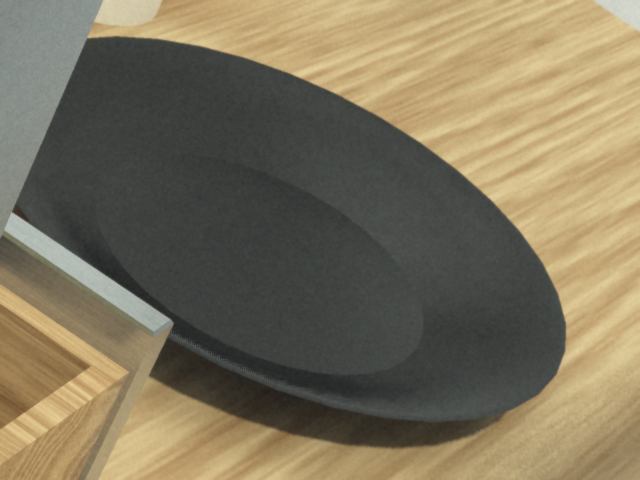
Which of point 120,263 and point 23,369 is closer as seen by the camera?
point 23,369

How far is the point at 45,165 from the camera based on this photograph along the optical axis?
88.0 cm

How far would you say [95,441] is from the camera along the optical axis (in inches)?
27.29

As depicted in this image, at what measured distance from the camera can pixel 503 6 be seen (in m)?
1.213

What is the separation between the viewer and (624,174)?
1.111 m

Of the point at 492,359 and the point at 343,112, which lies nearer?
the point at 492,359

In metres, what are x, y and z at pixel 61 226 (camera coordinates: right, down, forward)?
(-0.088, -0.005, 0.848)

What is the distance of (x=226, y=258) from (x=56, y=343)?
0.729ft

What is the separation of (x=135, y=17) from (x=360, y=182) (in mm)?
126

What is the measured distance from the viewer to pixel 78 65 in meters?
0.934

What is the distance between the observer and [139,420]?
0.799m

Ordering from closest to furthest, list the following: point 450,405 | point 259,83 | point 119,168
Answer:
point 450,405
point 119,168
point 259,83

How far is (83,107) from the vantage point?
92.4 cm

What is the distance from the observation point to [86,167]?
90.3 cm

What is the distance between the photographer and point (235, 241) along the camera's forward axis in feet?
2.985

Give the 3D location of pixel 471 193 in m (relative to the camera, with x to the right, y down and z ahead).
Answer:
(0.059, -0.018, 0.977)

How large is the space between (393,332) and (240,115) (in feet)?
0.401

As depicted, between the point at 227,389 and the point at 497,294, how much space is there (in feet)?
0.468

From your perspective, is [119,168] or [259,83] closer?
[119,168]

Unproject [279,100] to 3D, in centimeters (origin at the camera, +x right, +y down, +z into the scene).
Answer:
(-1.6, -5.5, 98.5)

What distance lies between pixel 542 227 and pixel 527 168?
0.158 ft

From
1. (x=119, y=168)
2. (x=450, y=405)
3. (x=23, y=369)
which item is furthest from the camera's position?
(x=119, y=168)

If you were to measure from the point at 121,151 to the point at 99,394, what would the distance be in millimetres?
269
